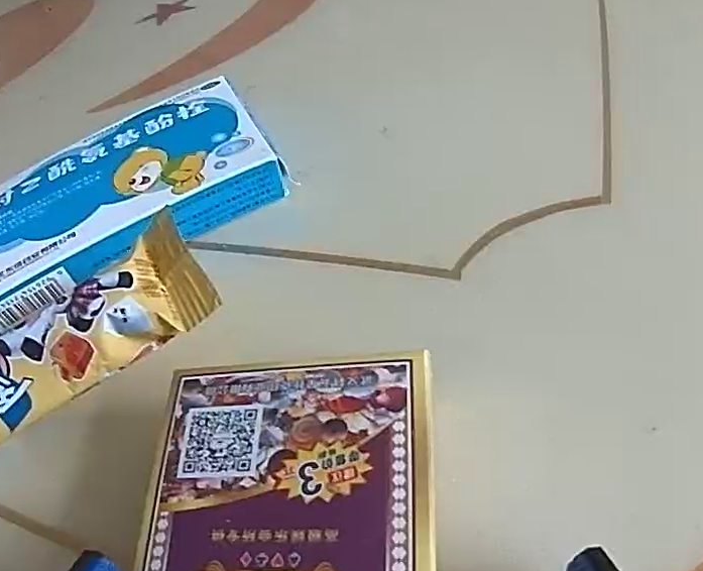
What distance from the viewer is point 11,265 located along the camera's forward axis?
17.9 cm

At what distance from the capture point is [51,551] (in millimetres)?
138

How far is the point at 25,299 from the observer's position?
18.1cm

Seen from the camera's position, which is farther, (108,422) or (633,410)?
(108,422)

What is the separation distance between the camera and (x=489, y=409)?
0.477ft

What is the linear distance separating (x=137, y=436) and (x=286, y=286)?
0.199ft

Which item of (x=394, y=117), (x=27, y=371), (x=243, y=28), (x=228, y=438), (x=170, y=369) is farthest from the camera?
(x=243, y=28)

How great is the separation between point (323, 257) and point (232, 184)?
0.122ft

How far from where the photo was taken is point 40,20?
16.12 inches

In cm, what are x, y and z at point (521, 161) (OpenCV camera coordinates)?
(5.7, -4.3, 20.2)

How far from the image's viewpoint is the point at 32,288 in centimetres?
18.0

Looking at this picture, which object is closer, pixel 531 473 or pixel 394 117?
pixel 531 473

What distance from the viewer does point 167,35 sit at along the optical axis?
1.054ft

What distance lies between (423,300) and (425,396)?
1.90 inches

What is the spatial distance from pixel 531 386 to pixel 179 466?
0.086 m

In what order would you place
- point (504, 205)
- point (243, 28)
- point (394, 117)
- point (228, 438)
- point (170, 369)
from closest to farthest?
point (228, 438)
point (170, 369)
point (504, 205)
point (394, 117)
point (243, 28)

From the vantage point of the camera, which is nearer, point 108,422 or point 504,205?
point 108,422

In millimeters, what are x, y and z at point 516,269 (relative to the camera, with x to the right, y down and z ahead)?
(47, -5, 172)

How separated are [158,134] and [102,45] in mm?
180

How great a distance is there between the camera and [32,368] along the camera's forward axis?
0.147m

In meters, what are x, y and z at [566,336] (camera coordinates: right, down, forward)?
(0.056, 0.012, 0.156)

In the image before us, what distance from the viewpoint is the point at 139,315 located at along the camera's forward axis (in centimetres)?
14.8

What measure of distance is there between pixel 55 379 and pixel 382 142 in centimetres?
13.6
